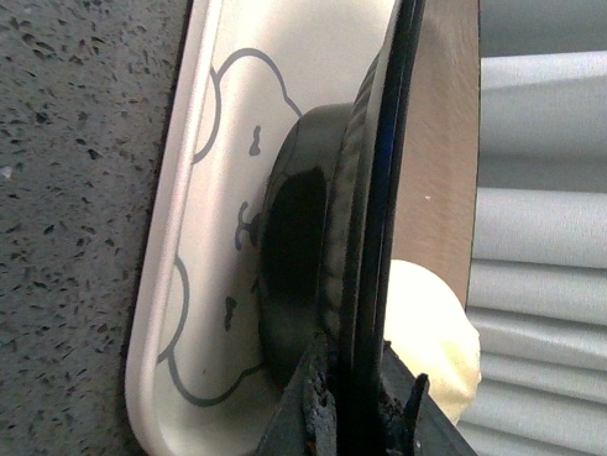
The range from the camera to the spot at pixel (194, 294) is 137mm.
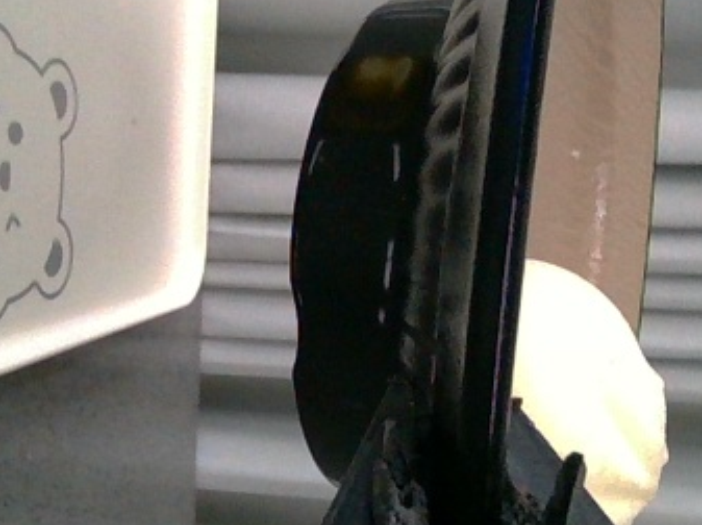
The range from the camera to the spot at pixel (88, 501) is 421mm.
